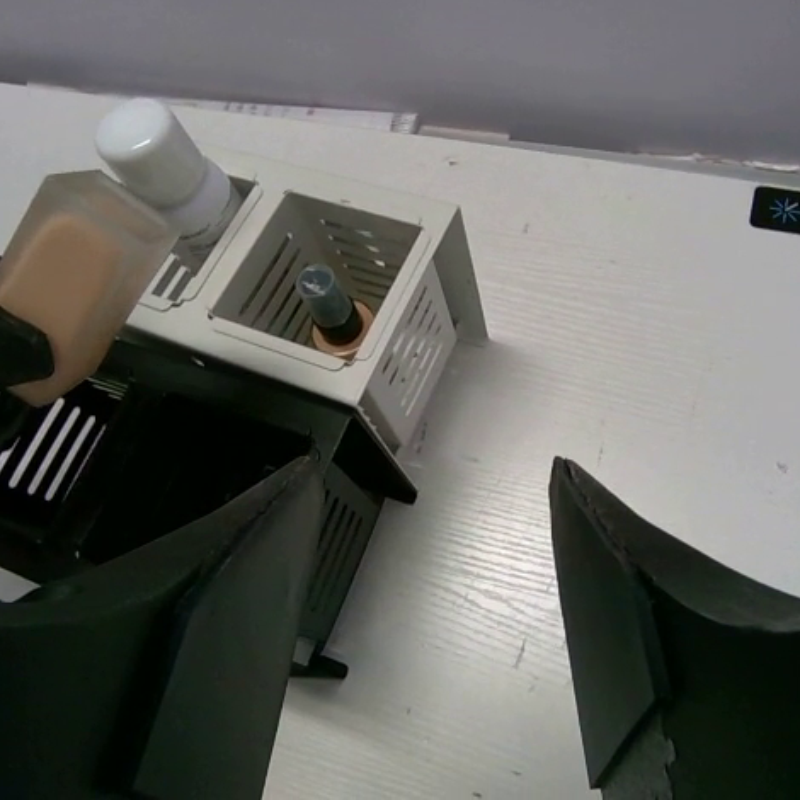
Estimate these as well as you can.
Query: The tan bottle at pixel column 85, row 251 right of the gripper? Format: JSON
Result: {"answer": false}
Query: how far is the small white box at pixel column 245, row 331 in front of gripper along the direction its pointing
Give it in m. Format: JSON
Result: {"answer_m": 0.127}
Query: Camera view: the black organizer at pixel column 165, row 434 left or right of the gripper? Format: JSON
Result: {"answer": "left"}
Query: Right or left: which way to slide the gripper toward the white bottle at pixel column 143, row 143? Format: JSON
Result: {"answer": "left"}
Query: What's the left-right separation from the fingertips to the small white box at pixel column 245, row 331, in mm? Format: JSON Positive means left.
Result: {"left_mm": 90}
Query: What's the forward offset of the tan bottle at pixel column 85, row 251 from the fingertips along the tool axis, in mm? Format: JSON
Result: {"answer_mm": 71}
